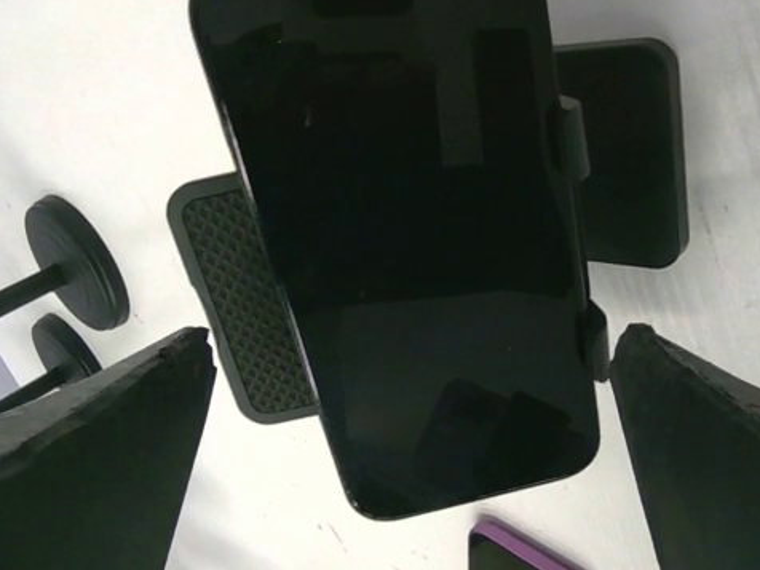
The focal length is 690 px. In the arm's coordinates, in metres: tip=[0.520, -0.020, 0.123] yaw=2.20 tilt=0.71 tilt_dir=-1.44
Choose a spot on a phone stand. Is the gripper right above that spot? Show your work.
Phone stand: at (621, 74)
Spot straight below the gripper: (415, 339)
Offset right in the image: about 0.000 m
Offset up in the image: about 0.034 m
Image right, in the arm's axes = (cos(yaw), sin(yaw)) = (cos(2.20), sin(2.20)) = (-0.589, 0.808)
Image up, in the arm's axes = (-sin(yaw), cos(yaw)) = (-0.808, -0.589)
Move = offset right * image right + offset up * image up = 0.000 * (-0.589, 0.808) + 0.034 * (-0.808, -0.589) = (-0.027, -0.020) m
Target = tip + move = (0.520, -0.020) + (-0.027, -0.020) = (0.493, -0.040) m
Distance to move = sqrt((-0.027)^2 + (-0.020)^2) = 0.034 m
Lined up (within 0.02 m)? 0.034 >= 0.02, so no
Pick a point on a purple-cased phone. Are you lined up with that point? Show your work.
Purple-cased phone: at (489, 529)
Spot straight below the gripper: (415, 339)
Offset right in the image: about -0.034 m (as if seen from straight overhead; perspective puts the point's pixel right of the landing spot)
Offset up in the image: about -0.204 m
Image right, in the arm's axes = (cos(yaw), sin(yaw)) = (cos(2.20), sin(2.20)) = (-0.589, 0.808)
Image up, in the arm's axes = (-sin(yaw), cos(yaw)) = (-0.808, -0.589)
Move = offset right * image right + offset up * image up = -0.034 * (-0.589, 0.808) + (-0.204) * (-0.808, -0.589) = (0.185, 0.093) m
Target = tip + move = (0.520, -0.020) + (0.185, 0.093) = (0.705, 0.073) m
Distance to move = sqrt(0.185^2 + 0.093^2) = 0.207 m
Lined up (within 0.02 m)? 0.207 >= 0.02, so no
